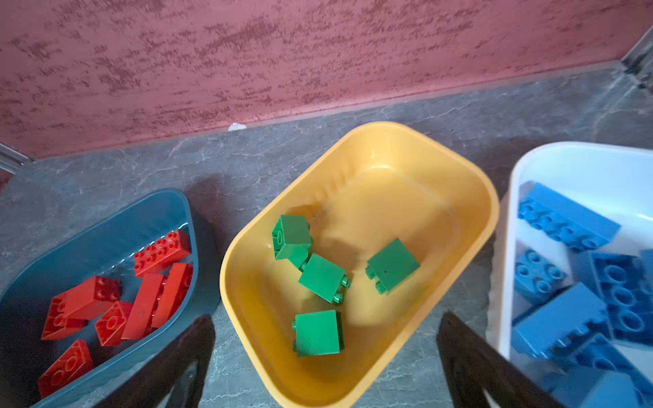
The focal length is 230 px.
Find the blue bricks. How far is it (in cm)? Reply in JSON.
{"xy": [565, 223], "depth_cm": 20.5}
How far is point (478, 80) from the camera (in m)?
0.36
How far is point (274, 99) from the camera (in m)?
0.40
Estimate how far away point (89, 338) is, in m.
0.28
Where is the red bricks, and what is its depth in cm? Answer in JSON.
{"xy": [162, 251], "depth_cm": 29.2}
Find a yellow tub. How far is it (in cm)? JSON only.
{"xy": [388, 159], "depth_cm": 28.6}
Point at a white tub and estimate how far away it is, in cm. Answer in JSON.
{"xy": [582, 166], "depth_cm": 20.6}
